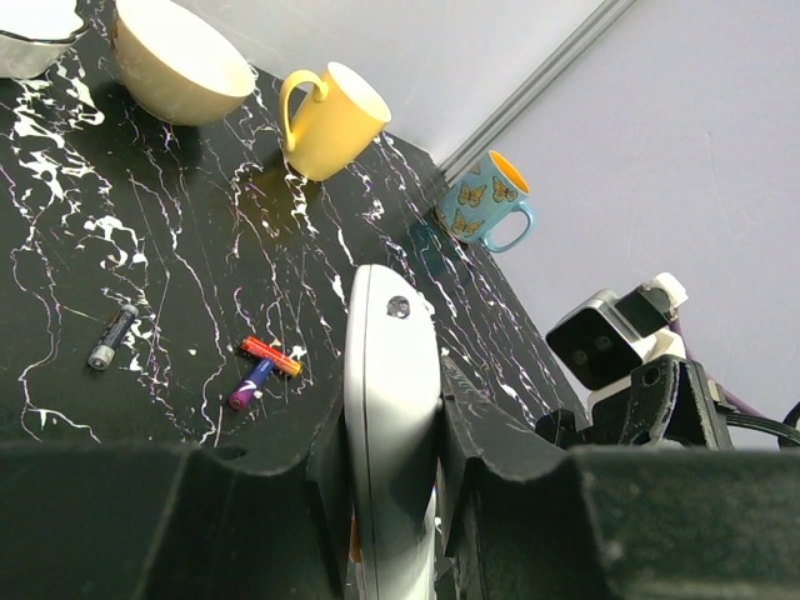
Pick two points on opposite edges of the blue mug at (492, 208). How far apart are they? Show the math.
Physical size ~ 13.1 cm
Edges: (460, 240), (523, 178)
Apparent size = sqrt((523 - 460)**2 + (240 - 178)**2) = 88 px
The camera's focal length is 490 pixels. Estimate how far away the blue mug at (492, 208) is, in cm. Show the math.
Distance from the camera = focal length * physical size / apparent size = 490 * 13.1 / 88 = 72.9 cm
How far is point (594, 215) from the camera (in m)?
0.748
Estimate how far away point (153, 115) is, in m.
0.409
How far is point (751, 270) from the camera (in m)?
0.617
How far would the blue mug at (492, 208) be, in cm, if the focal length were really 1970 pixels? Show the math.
Distance from the camera = focal length * physical size / apparent size = 1970 * 13.1 / 88 = 293.3 cm
